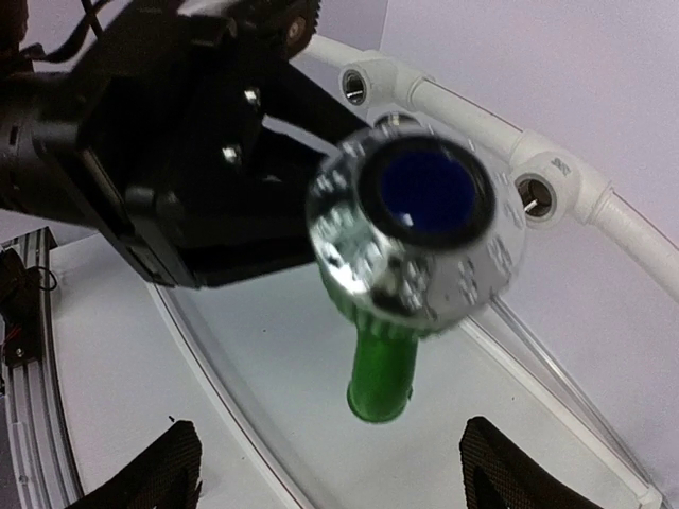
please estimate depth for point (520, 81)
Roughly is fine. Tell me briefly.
Along the camera's viewing axis, point (520, 81) is 0.48 m out.
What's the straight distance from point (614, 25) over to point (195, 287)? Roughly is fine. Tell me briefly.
The 3D distance between point (614, 25) and point (195, 287) comes to 0.55 m.
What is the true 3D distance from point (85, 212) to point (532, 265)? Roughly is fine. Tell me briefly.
The actual distance between point (85, 212) and point (532, 265) is close to 0.64 m.
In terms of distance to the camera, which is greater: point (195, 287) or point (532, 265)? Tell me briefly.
Out of point (195, 287) and point (532, 265), the one further from the camera is point (532, 265).
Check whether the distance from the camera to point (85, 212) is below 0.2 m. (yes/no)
yes
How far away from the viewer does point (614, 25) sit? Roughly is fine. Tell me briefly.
The estimated depth of point (614, 25) from the camera is 0.31 m.
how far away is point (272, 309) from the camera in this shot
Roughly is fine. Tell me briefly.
The range from the camera to point (272, 309) is 0.56 m.
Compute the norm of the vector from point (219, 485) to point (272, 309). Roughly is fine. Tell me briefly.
The straight-line distance between point (219, 485) and point (272, 309) is 0.28 m.
